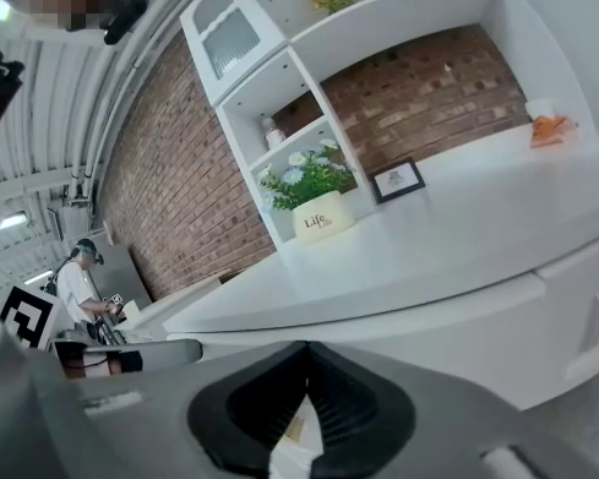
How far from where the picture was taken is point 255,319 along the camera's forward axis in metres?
0.135

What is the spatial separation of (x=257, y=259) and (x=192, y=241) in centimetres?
54.9

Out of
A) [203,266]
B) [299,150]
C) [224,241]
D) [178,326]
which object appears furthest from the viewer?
[203,266]

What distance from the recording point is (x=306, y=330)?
0.392 feet

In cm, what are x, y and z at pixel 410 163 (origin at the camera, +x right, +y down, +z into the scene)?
(35.0, -24.5, 50.6)

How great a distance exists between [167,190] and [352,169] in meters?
1.347

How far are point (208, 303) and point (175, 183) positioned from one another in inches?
48.07

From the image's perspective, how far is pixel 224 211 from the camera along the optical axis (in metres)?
0.993

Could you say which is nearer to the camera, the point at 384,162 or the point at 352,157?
the point at 352,157

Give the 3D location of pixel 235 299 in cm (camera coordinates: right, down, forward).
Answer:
(-7.0, 6.5, 19.0)

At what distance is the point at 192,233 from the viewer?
1156mm

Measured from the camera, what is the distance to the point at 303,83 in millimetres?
527

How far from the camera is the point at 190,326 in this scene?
0.181 metres

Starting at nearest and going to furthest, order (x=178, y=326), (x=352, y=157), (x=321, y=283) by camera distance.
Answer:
1. (x=321, y=283)
2. (x=178, y=326)
3. (x=352, y=157)

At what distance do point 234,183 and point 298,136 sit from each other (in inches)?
23.66

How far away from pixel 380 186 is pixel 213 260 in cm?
105.1

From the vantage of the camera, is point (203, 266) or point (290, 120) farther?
point (203, 266)

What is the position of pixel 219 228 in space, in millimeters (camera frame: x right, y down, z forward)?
(-469, -67, 1044)

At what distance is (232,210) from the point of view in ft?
3.183

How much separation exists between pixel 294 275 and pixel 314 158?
222 mm

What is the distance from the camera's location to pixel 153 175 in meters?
1.197

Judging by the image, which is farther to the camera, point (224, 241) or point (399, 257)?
point (224, 241)

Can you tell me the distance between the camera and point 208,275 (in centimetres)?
120.2
